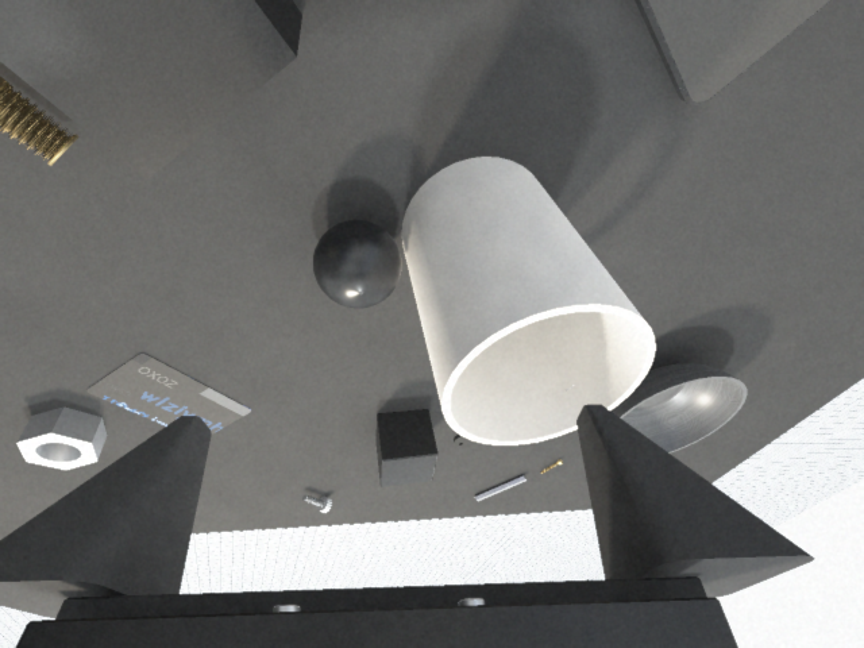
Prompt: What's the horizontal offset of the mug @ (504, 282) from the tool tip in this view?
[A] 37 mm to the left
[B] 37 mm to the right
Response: B

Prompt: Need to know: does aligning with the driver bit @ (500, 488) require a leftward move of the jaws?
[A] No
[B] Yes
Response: A

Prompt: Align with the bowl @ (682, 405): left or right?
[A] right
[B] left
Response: A

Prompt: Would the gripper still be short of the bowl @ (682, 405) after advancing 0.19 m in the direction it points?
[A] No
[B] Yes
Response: A

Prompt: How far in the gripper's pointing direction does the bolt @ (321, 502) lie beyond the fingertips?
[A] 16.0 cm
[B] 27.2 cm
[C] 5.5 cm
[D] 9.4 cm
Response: D

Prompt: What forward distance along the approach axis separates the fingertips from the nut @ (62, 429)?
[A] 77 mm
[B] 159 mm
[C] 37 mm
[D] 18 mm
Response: A

